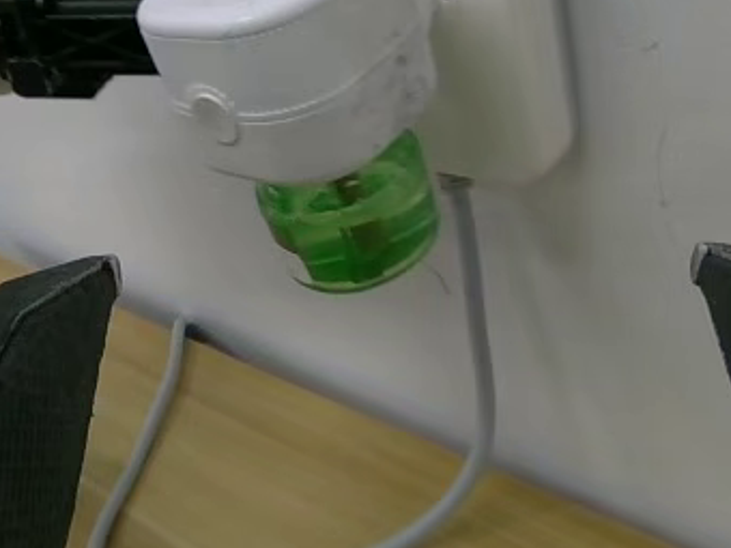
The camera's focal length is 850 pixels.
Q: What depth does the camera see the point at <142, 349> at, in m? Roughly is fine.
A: 0.52m.
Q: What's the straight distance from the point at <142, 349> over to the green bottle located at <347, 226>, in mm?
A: 344mm.
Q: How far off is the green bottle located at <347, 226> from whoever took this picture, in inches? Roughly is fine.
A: 8in.
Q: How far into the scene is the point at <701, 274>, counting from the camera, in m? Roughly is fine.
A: 0.11m.
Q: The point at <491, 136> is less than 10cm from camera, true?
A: No.
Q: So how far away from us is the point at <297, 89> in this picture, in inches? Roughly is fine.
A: 7in.
